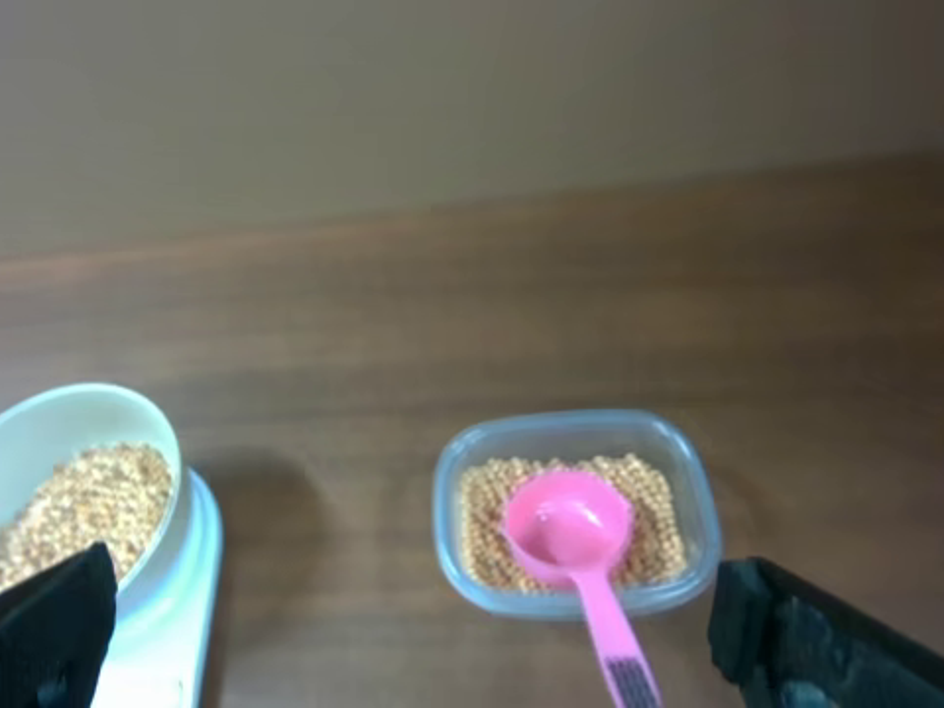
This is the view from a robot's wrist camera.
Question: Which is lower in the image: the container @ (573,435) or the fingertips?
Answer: the fingertips

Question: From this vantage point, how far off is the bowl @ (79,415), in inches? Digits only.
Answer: 18

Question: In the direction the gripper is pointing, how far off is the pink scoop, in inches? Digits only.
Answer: 10

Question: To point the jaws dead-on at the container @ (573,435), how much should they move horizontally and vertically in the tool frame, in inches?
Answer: right 4 / down 6

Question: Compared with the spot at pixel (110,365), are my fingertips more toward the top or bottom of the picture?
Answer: bottom

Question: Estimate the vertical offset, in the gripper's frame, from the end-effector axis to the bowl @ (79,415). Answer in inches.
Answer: down 6

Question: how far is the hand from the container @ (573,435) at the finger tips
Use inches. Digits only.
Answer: 13

